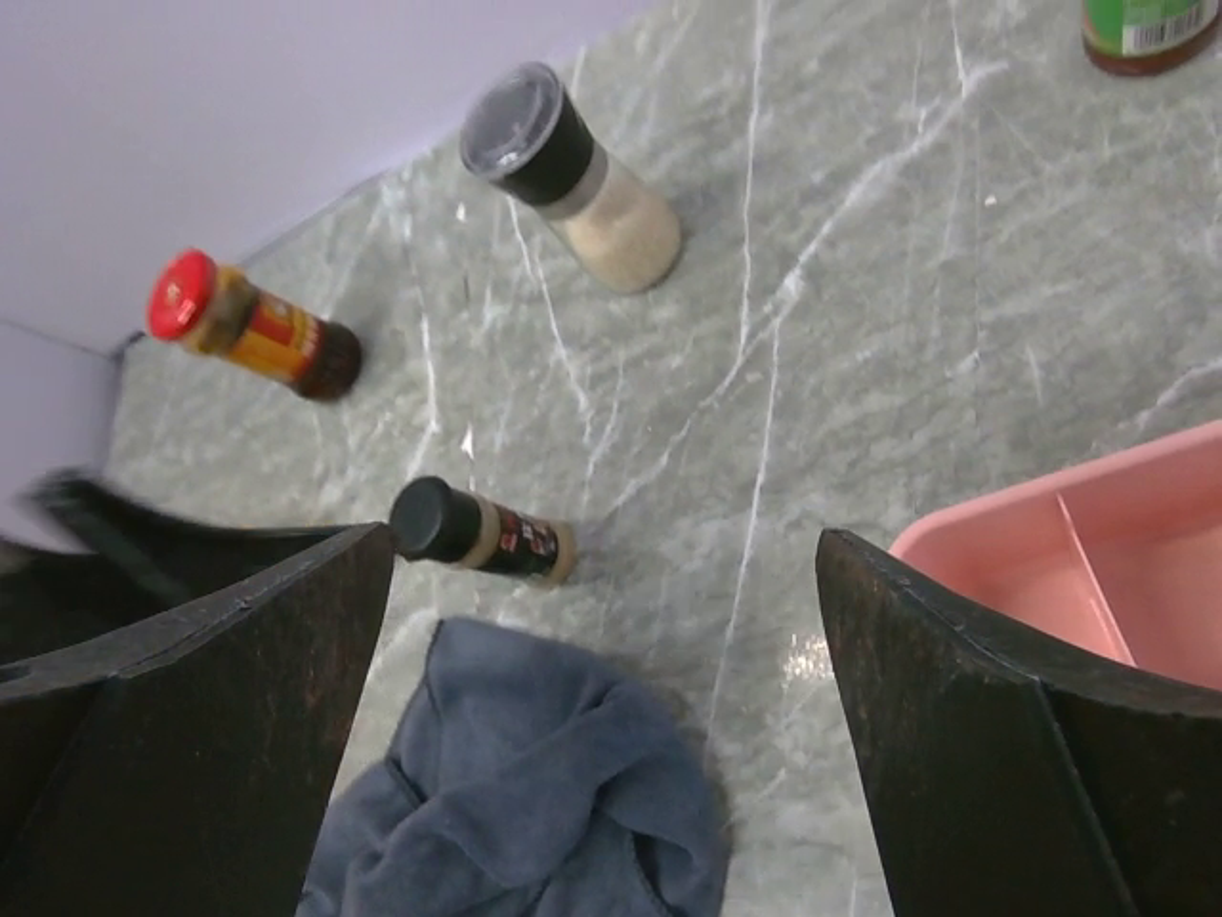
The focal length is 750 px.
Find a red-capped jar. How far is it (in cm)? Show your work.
Pixel: (205, 306)
Opposite edges: (240, 366), (272, 294)
Size in the image = sqrt((272 - 240)**2 + (366 - 294)**2) = 79 px
True size ~ 5.5 cm
Depth = focal length * true size / size in the image = 750 * 5.5 / 79 = 52.2 cm
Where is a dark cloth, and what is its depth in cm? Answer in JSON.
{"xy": [541, 791], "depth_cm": 36.1}
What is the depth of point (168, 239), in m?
0.723
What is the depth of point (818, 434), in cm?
37.2
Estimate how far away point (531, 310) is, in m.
0.506
